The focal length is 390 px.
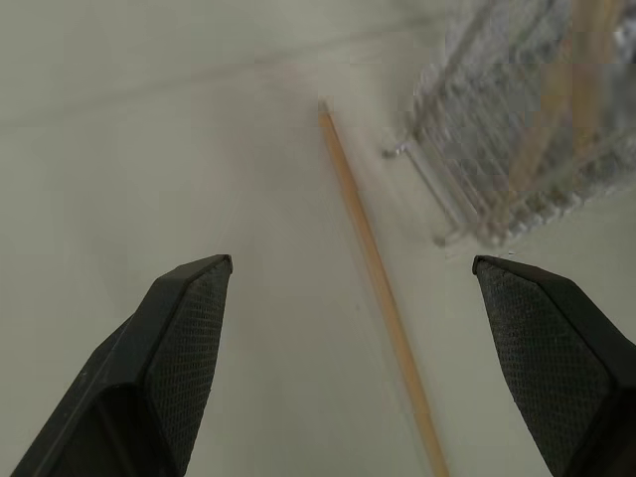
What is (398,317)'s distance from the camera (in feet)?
0.658

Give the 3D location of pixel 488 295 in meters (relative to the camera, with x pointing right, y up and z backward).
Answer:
(0.043, -0.014, -0.099)

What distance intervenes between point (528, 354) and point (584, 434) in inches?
0.73

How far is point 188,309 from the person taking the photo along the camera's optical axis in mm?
73

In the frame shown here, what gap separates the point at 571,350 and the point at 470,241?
156mm

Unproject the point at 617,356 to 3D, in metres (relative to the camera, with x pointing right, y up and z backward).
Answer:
(0.047, -0.018, -0.060)

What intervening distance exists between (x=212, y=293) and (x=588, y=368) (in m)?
0.073

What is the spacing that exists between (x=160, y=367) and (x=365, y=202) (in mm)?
171

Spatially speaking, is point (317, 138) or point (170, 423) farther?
point (317, 138)

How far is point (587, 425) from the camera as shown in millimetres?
61

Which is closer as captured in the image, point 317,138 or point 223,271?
point 223,271

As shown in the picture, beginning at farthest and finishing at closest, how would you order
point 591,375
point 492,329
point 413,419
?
point 413,419, point 492,329, point 591,375

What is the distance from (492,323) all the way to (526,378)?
0.020m

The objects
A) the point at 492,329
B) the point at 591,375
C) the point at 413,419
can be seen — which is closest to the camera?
the point at 591,375

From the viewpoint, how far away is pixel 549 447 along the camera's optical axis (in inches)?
2.81

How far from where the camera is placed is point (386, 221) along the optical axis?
0.712 ft

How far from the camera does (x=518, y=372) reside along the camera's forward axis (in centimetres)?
8.3

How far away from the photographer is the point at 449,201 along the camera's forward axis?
219 mm

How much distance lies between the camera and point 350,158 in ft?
0.747

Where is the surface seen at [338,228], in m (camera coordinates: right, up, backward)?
(0.011, 0.006, -0.214)

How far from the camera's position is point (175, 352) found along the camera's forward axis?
6.6cm

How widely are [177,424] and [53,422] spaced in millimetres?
18
